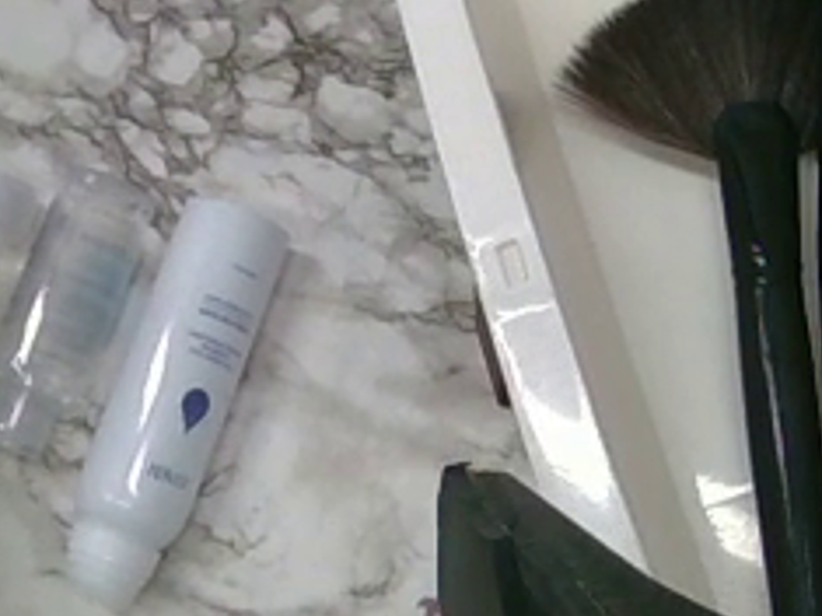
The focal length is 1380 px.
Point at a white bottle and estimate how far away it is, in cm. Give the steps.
Location: (180, 386)
Opposite edges: (100, 596), (241, 204)
Size in pixels = √((241 − 100)² + (596 − 204)²) = 417 px
True size ≈ 15.5 cm
Depth = focal length × true size / size in pixels = 1380 × 15.5 / 417 = 51.3 cm
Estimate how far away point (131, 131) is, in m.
0.608
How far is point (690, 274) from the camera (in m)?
0.306
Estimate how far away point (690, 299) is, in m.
0.304
